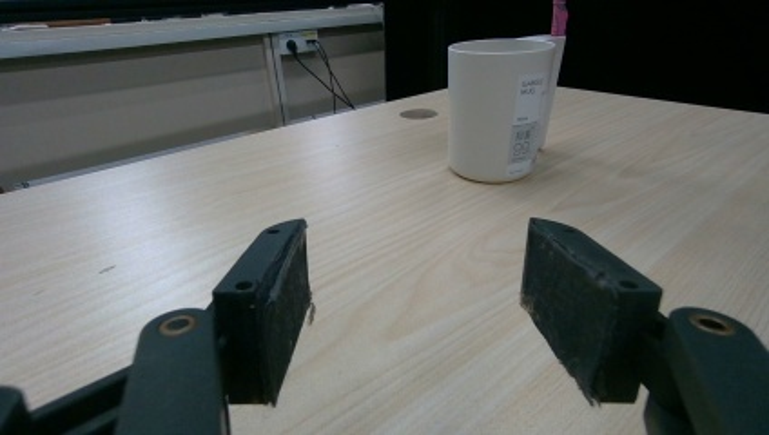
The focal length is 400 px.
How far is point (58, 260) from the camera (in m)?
0.241
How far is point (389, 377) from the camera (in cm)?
15.5
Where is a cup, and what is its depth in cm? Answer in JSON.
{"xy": [501, 67], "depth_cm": 26.0}
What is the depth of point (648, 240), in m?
0.230
